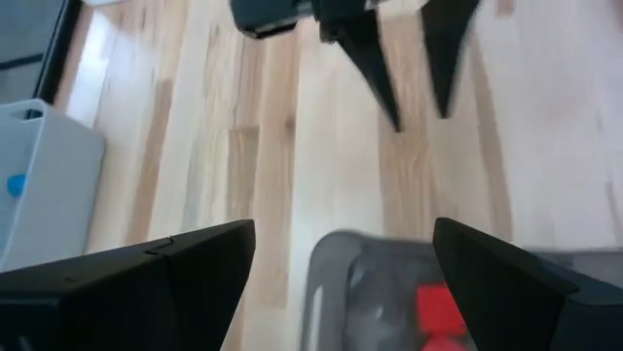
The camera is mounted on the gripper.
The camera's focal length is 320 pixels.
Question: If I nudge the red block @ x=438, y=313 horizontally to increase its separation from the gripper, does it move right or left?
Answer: Right

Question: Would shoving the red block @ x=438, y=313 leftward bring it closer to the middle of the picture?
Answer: Yes

